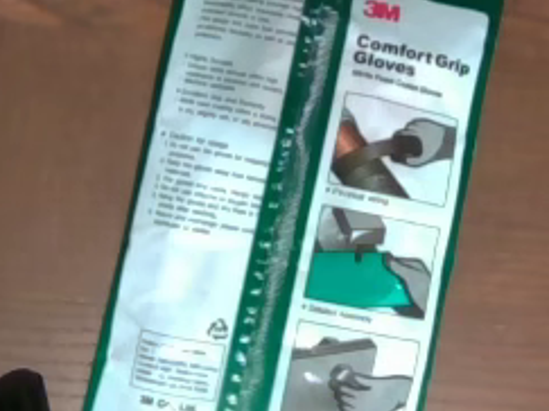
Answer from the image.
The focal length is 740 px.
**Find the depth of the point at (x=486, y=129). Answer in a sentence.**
The distance from the camera to the point at (x=486, y=129) is 0.31m.

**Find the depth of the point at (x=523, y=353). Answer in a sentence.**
The distance from the camera to the point at (x=523, y=353) is 0.31m.

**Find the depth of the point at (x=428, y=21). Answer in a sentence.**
The distance from the camera to the point at (x=428, y=21) is 0.30m.

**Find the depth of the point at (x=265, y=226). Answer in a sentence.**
The distance from the camera to the point at (x=265, y=226) is 0.29m.

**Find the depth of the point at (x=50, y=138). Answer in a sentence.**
The distance from the camera to the point at (x=50, y=138) is 0.31m.

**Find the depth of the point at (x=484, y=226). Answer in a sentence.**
The distance from the camera to the point at (x=484, y=226) is 0.31m.

